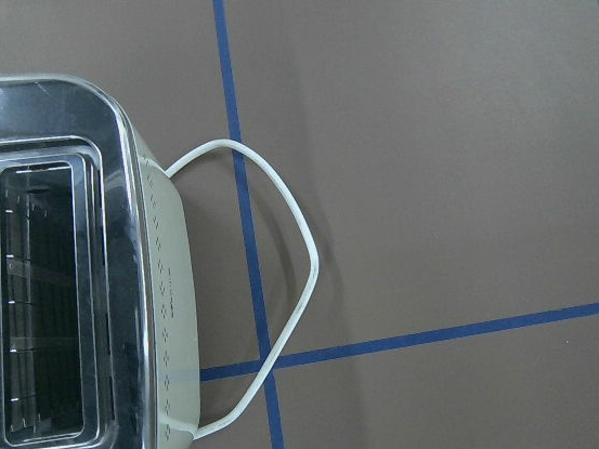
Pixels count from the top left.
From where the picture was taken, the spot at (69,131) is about 27.9 centimetres away.
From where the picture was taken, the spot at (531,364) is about 43.9 centimetres away.
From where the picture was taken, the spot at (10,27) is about 49.1 centimetres away.
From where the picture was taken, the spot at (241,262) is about 45.0 centimetres away.
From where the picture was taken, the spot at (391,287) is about 45.0 centimetres away.
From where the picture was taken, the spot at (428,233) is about 46.2 centimetres away.
